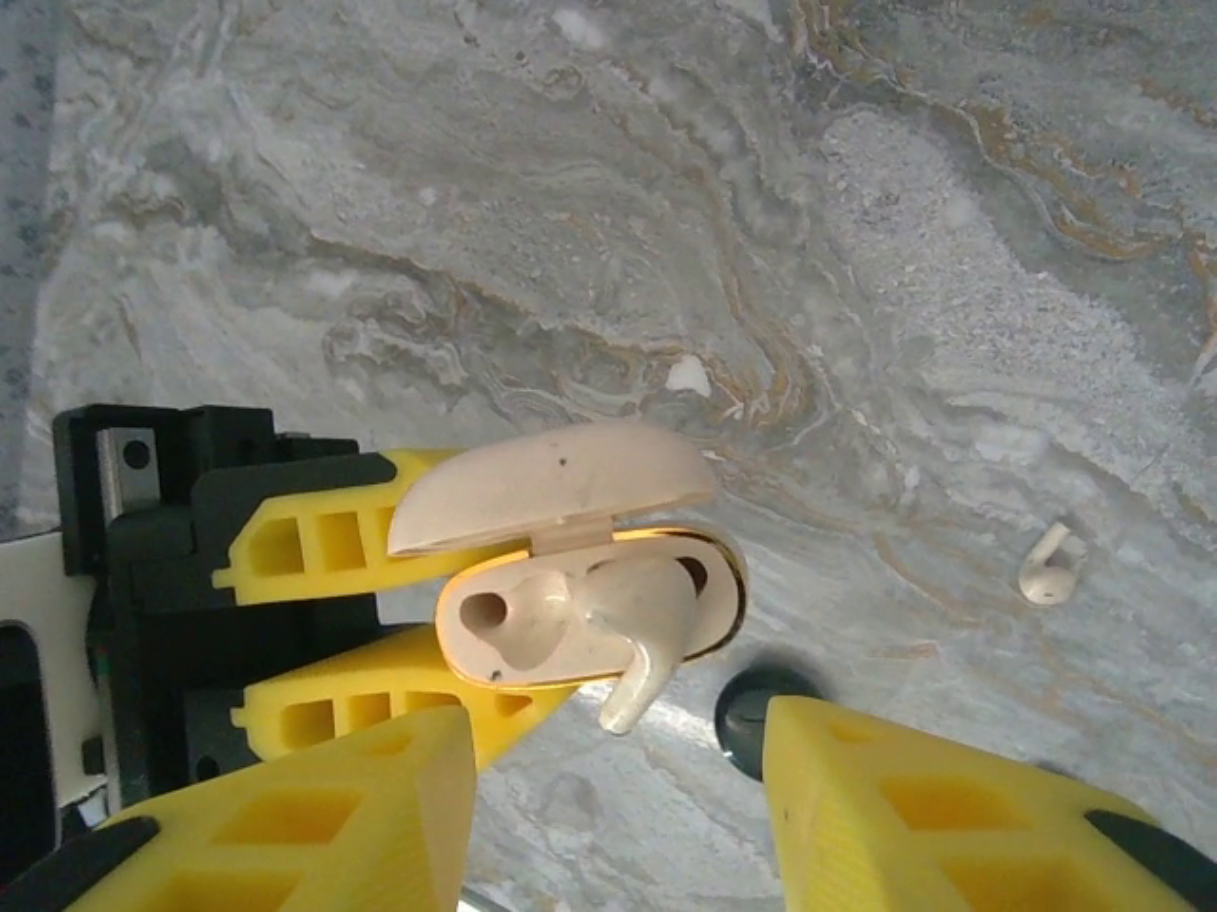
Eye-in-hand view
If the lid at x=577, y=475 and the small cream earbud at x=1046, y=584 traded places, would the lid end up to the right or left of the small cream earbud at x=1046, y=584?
right

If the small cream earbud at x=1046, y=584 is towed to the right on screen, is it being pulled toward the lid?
no

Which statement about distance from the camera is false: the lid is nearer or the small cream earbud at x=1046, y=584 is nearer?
the small cream earbud is nearer

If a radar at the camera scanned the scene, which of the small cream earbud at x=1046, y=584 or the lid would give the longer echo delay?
the small cream earbud

